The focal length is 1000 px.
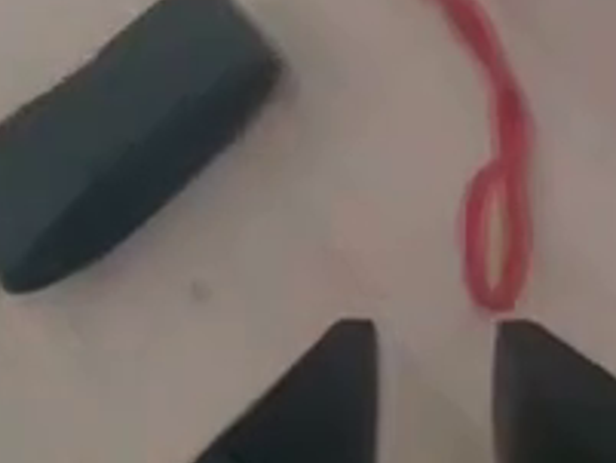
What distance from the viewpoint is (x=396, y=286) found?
0.549ft

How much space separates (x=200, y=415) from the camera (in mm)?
172

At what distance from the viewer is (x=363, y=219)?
0.560 ft

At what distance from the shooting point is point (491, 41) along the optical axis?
17.0 cm

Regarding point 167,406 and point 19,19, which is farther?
point 19,19

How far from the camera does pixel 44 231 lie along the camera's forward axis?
0.165 metres

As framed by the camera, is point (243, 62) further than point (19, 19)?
No

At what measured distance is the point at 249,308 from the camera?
6.81 inches

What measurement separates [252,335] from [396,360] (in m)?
0.025

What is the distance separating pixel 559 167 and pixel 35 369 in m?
0.099

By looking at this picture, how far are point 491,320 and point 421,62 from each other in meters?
0.046

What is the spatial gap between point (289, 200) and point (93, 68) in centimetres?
4.0

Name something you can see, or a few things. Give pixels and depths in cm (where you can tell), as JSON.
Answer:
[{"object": "red rubber band", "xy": [510, 127]}, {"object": "small black block", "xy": [121, 133], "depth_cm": 16.5}]

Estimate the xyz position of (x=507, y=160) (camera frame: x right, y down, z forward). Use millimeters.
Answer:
(34, -12, 166)

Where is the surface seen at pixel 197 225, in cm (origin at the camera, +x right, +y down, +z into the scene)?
(-1.9, -0.1, 17.8)

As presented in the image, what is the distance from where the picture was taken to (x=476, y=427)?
6.31 inches

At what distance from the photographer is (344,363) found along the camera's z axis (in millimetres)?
91
